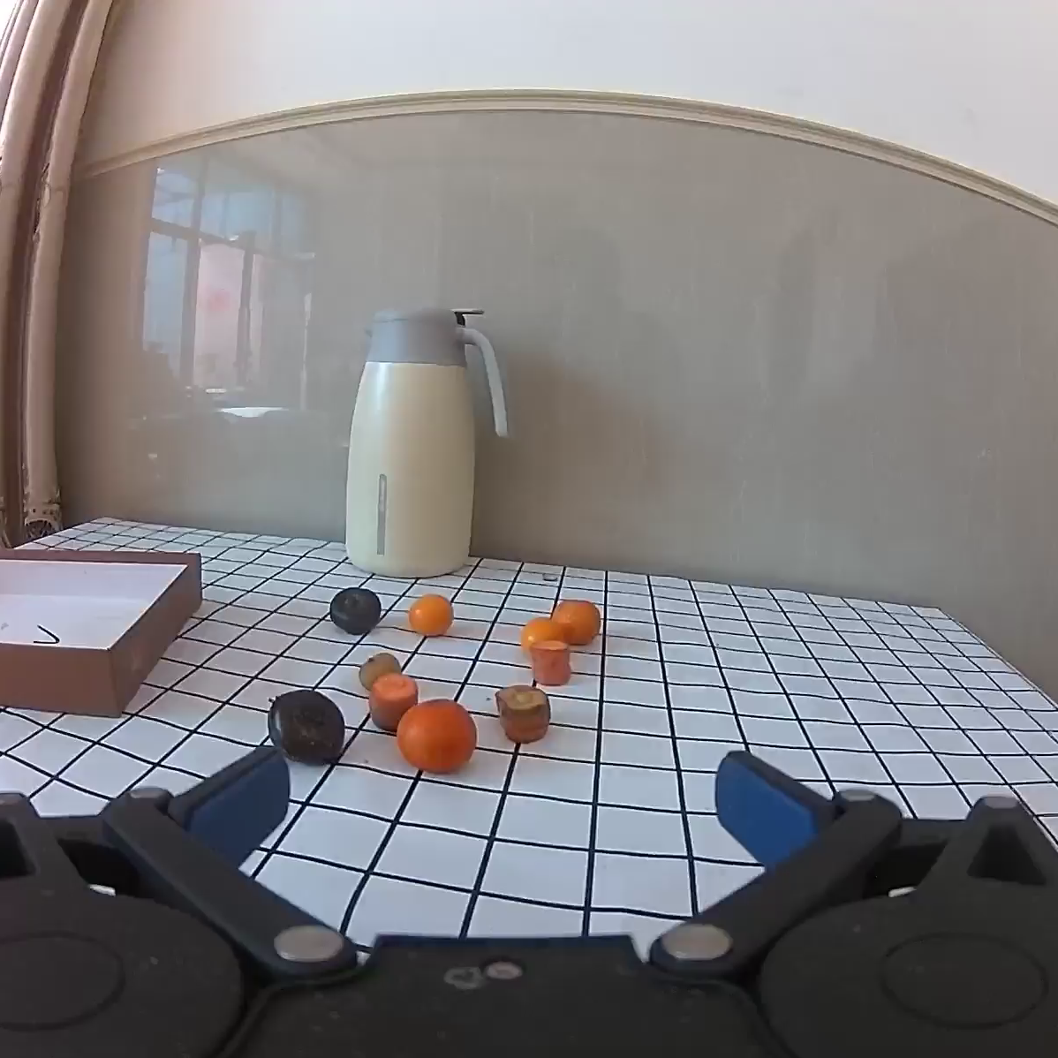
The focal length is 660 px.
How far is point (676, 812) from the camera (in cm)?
32.3
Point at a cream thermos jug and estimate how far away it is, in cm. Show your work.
Location: (416, 451)
Endpoints: (420, 577), (434, 308)
Size in the image = sqrt((434 - 420)^2 + (577 - 308)^2) = 269 px
Physical size: about 27.0 cm
Distance = focal length * physical size / size in the image = 660 * 27.0 / 269 = 66.2 cm
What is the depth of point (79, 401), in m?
0.805
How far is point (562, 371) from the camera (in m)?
0.705
